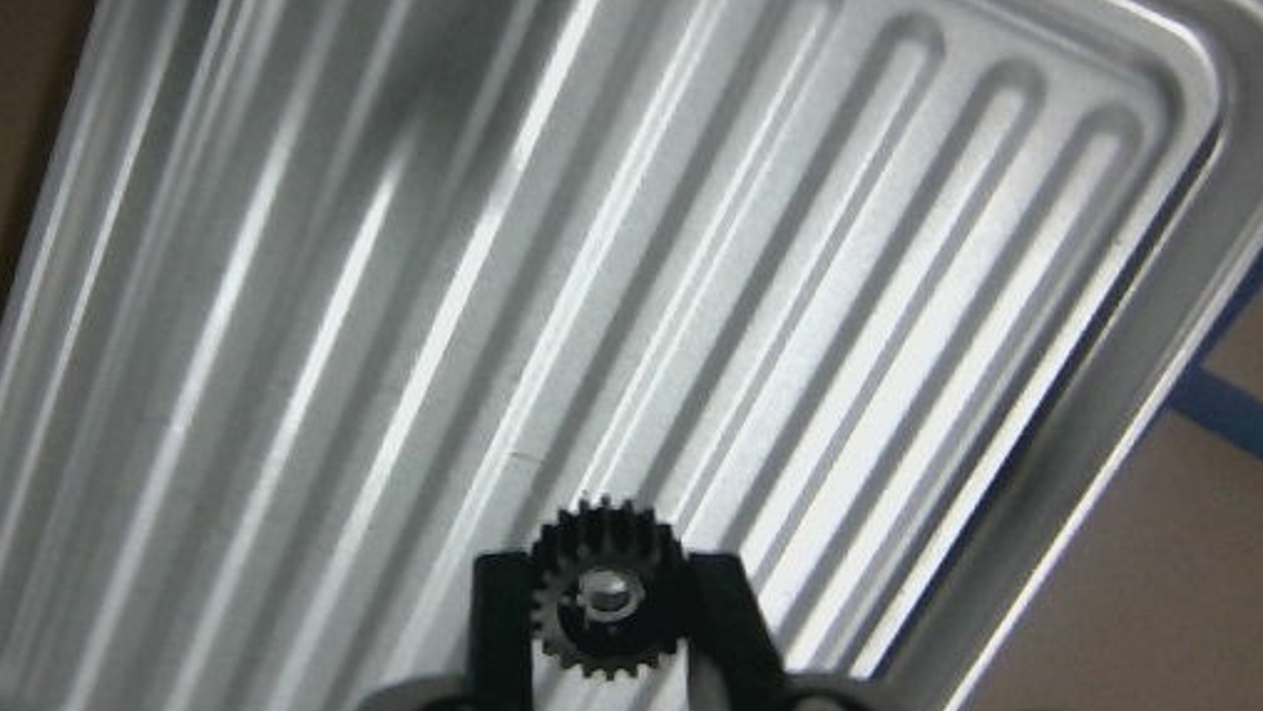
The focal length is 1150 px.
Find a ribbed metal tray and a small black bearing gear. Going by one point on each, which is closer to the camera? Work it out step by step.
Ribbed metal tray: at (585, 105), depth ~ 20.6 cm
Small black bearing gear: at (607, 560), depth ~ 15.5 cm
Compare the depths: 15.5 < 20.6
Answer: small black bearing gear
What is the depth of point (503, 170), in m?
0.210
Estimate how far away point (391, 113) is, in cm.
20.7
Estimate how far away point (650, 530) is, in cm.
15.8
